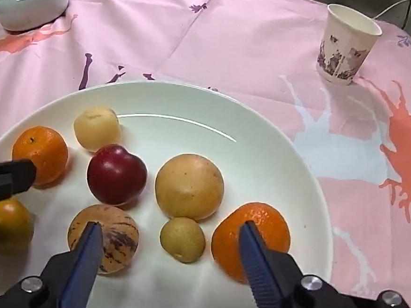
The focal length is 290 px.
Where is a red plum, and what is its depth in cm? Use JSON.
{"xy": [117, 174], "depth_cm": 18.1}
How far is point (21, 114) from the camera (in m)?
0.269
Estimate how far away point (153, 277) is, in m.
0.169
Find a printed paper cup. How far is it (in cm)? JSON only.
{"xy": [348, 44], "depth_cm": 26.0}
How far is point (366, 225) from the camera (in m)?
0.182
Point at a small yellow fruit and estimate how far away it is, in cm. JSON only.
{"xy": [183, 240], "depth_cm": 16.2}
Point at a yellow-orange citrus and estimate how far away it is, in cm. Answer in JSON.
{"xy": [6, 225], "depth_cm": 15.1}
